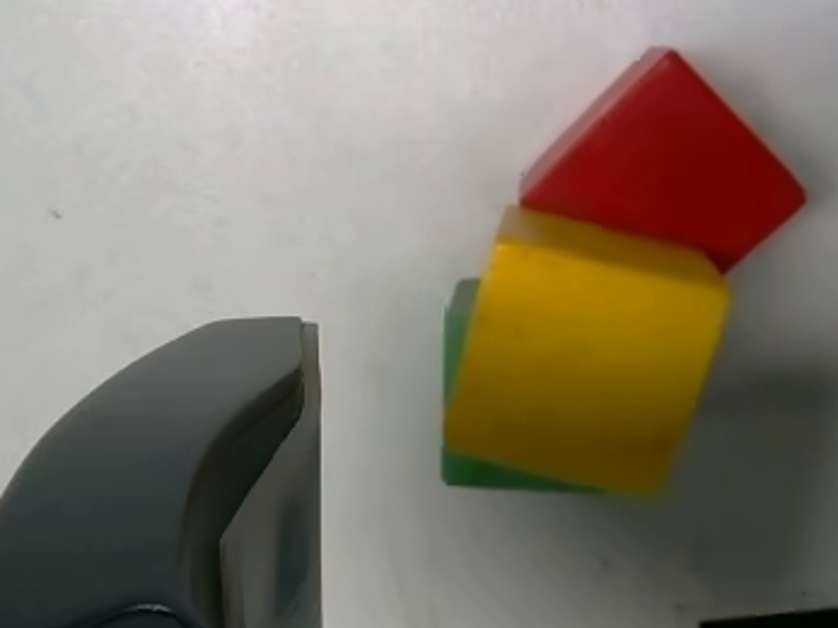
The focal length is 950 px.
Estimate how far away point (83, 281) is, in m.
0.26
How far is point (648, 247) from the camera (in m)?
0.20
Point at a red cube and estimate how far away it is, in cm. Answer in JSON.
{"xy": [662, 158], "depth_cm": 20.0}
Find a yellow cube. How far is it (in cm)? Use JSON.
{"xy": [588, 351], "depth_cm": 19.1}
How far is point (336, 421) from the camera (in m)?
0.26
